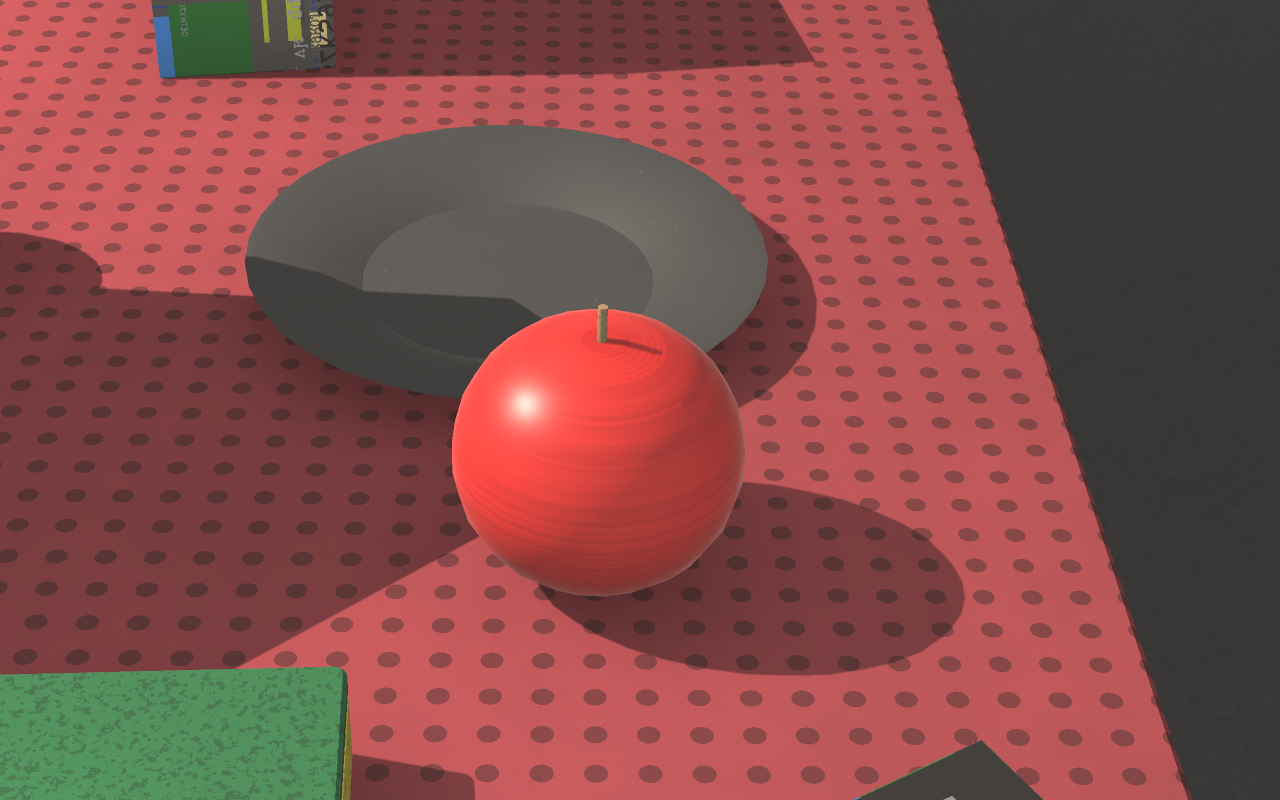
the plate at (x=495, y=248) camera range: 27.0 inches
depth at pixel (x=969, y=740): 20.2 inches
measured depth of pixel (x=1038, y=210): 81.8 inches
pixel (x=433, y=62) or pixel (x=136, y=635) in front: pixel (x=136, y=635)
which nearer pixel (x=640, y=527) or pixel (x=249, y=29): pixel (x=640, y=527)
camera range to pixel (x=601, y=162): 28.3 inches
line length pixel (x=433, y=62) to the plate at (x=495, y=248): 5.8 inches
